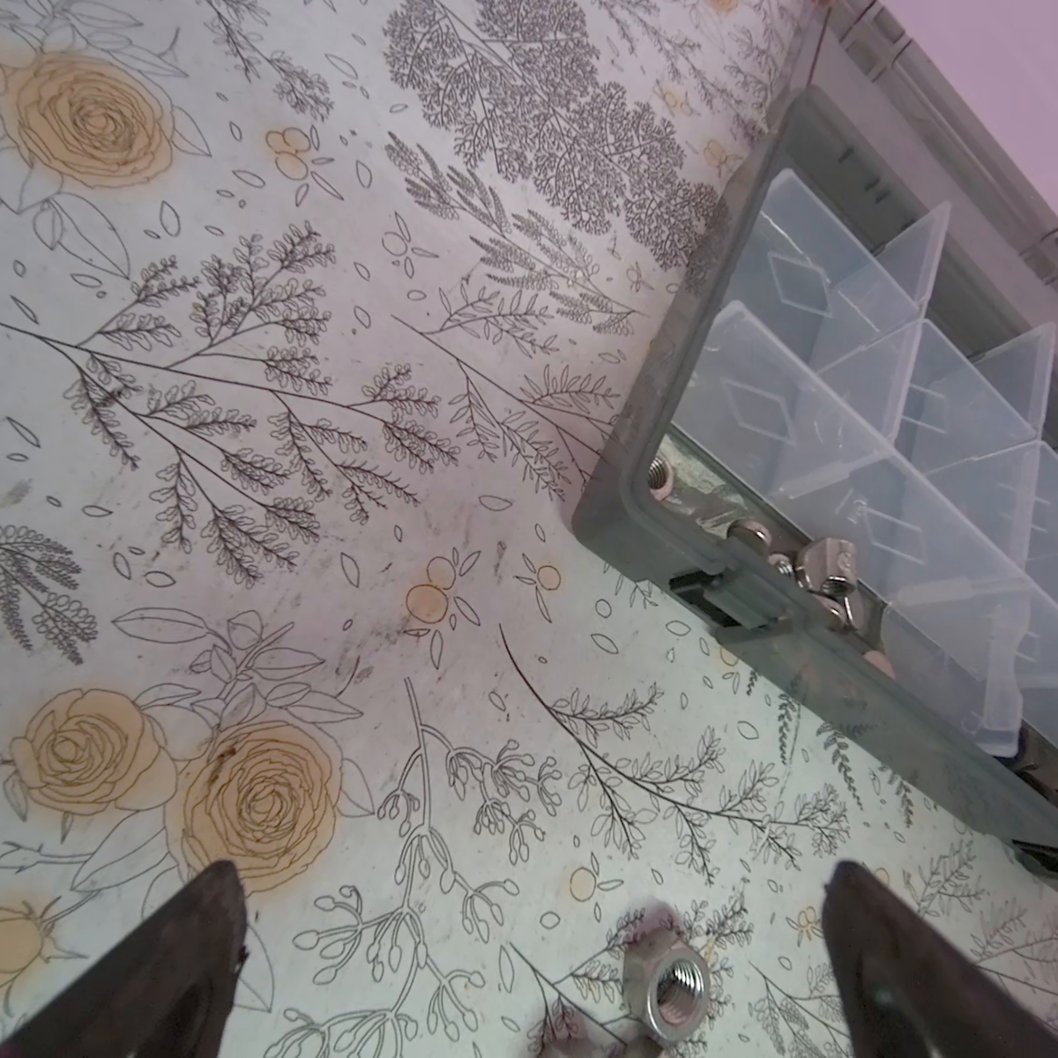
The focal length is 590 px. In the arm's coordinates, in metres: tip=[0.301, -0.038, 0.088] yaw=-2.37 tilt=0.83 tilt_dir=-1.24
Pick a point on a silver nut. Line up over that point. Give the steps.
Silver nut: at (664, 979)
Where the gripper would land: (407, 825)
Gap right in the image ≈ 0.079 m
Gap up in the image ≈ -0.045 m
Image right, in the arm's axes = (cos(yaw), sin(yaw)) = (cos(-2.37), sin(-2.37)) = (-0.717, -0.697)
Image up, in the arm's axes = (-sin(yaw), cos(yaw)) = (0.697, -0.717)
Move = gap right · image right + gap up · image up = 0.079 · (-0.717, -0.697) + (-0.045) · (0.697, -0.717) = (-0.088, -0.023) m
New position = tip + move = (0.301, -0.038) + (-0.088, -0.023) = (0.213, -0.061) m
Length of the move = √((-0.088)² + (-0.023)²) = 0.091 m
Already lined up (within 0.02 m)? 0.091 ≥ 0.02, so no
